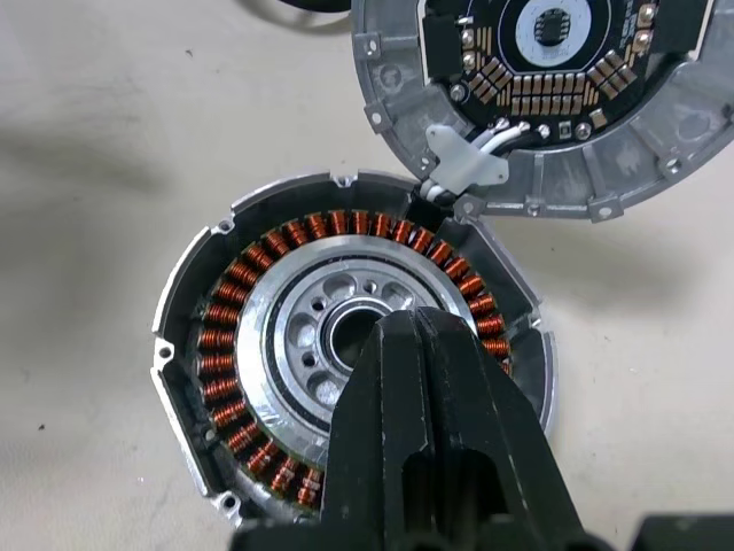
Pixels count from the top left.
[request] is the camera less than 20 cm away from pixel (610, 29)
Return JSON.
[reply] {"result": true}
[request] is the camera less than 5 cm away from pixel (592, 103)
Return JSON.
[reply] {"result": false}
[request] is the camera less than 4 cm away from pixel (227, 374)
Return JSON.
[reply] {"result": false}
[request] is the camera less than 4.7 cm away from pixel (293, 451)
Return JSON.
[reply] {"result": false}
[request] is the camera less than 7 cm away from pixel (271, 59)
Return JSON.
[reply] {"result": false}
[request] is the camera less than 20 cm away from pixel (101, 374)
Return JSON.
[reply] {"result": true}
